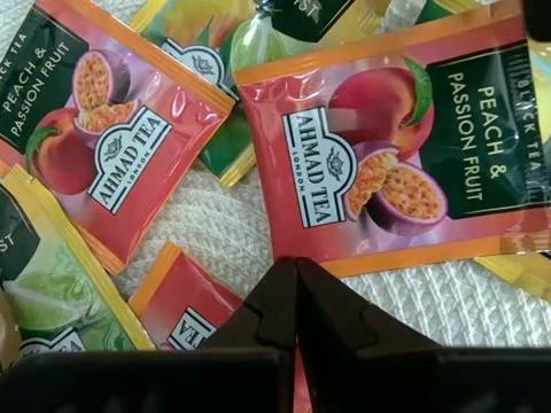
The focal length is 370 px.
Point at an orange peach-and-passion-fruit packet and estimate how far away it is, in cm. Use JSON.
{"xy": [393, 116], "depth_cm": 10.1}
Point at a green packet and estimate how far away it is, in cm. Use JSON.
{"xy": [71, 314], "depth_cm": 10.9}
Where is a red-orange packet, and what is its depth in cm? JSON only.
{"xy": [94, 113], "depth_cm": 11.5}
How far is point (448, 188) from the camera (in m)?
0.10
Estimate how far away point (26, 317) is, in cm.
11.0
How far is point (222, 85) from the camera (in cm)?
11.1
